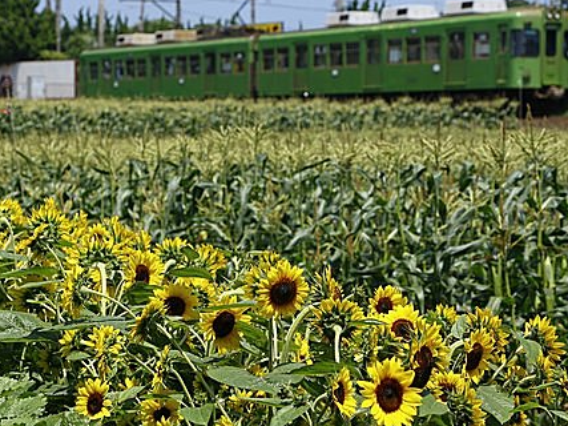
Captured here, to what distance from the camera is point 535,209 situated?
5860mm

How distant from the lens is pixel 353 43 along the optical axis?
101 ft

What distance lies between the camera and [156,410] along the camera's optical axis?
6.99 ft

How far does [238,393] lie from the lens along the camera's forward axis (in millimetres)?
2082

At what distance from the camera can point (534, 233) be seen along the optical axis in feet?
19.3

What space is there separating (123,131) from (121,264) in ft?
64.7

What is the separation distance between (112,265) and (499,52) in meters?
26.0

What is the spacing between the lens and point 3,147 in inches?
362

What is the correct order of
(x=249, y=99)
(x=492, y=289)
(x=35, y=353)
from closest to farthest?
(x=35, y=353) → (x=492, y=289) → (x=249, y=99)

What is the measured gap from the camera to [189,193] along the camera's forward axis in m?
7.34

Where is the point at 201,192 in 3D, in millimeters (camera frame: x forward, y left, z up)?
(7196, 523, 131)

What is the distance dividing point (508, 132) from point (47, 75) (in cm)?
5919

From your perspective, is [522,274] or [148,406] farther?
[522,274]

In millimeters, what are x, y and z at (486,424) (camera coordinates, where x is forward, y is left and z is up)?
(2372, -422, -440)

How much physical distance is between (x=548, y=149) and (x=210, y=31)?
3169 cm

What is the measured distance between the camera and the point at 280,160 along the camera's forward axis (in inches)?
289

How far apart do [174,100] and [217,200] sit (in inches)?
997

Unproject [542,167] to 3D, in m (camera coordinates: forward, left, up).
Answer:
(6.18, -1.41, 0.25)

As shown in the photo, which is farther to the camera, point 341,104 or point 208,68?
point 208,68

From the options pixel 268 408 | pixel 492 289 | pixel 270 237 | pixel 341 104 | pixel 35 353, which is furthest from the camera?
pixel 341 104

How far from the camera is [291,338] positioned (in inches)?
85.2

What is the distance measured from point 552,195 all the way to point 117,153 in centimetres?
365

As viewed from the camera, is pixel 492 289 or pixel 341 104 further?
pixel 341 104
